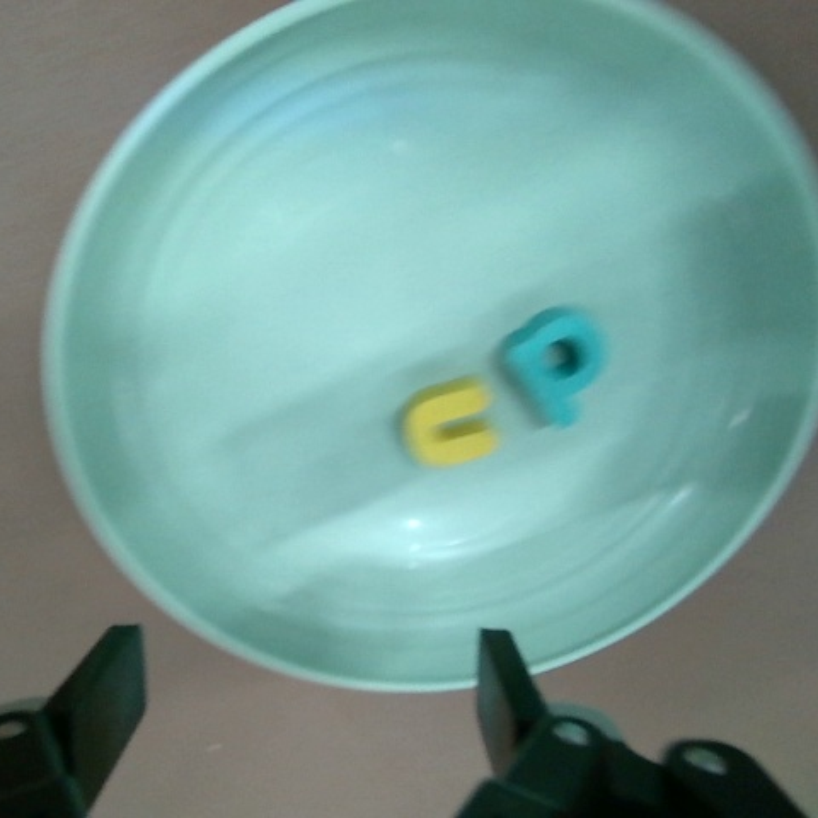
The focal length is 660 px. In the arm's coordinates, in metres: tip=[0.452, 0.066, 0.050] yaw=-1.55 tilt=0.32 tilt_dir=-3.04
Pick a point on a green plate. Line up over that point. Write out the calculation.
Green plate: pixel (236, 258)
Going straight down, the gripper lands at: (318, 534)
Offset right in the image ≈ -0.018 m
Offset up in the image ≈ 0.088 m
Image right, in the arm's axes = (cos(yaw), sin(yaw)) = (cos(-1.55), sin(-1.55)) = (0.021, -1.000)
Image up, in the arm's axes = (-sin(yaw), cos(yaw)) = (1.000, 0.021)
Move = offset right · image right + offset up · image up = -0.018 · (0.021, -1.000) + 0.088 · (1.000, 0.021) = (0.088, 0.020) m
New position = tip + move = (0.452, 0.066) + (0.088, 0.020) = (0.540, 0.086) m
Distance to move = √(0.088² + 0.020²) = 0.090 m
Lined up already (within 0.02 m)? 0.090 ≥ 0.02, so no
